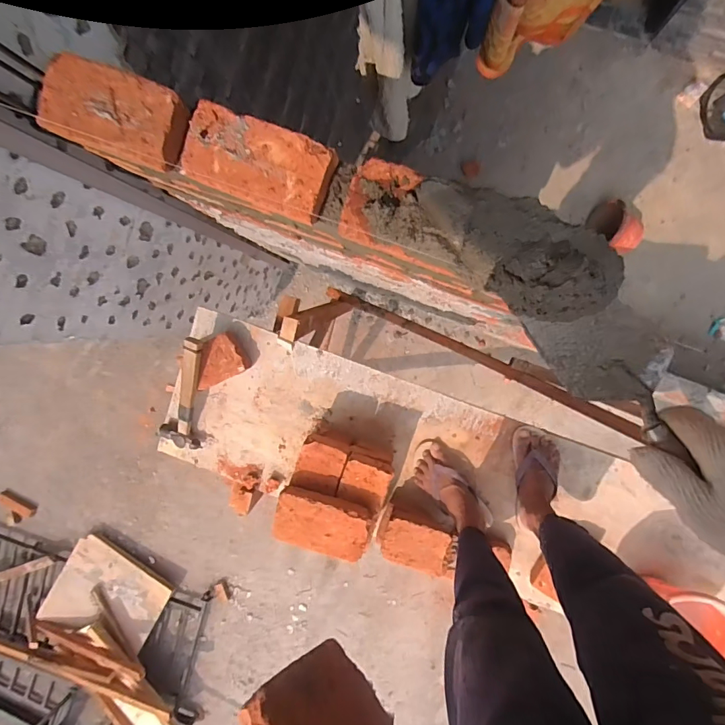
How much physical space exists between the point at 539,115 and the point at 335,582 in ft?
8.499

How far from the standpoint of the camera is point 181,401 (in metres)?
1.081

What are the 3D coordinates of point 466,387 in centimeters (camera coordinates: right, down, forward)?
(53.5, 12.7, 226.6)

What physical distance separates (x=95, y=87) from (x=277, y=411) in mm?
732

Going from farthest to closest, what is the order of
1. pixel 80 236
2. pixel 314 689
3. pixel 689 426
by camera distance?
pixel 80 236 > pixel 314 689 > pixel 689 426

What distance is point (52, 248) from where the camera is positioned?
0.893 m

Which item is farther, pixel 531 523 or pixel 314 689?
pixel 531 523

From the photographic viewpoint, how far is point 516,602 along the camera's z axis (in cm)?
76.2

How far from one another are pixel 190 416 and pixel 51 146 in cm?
61.7

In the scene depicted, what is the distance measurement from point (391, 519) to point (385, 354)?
1.331 m

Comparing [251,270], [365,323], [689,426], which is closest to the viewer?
[689,426]

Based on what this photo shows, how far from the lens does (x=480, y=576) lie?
807mm

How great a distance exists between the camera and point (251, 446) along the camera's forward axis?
1.129m

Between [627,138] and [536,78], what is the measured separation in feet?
1.712

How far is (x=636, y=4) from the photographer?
6.112 ft

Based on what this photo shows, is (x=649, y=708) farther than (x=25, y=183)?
No

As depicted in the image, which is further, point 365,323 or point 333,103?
point 365,323

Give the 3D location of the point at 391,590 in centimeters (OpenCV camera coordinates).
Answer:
(15.8, 122.3, 236.1)

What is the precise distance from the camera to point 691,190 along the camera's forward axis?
6.584 ft

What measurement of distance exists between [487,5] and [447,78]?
4.597 ft

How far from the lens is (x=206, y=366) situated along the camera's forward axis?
1060 millimetres

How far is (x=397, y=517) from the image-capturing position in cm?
100.3

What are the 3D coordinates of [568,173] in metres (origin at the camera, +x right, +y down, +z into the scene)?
(0.958, -0.881, 2.050)
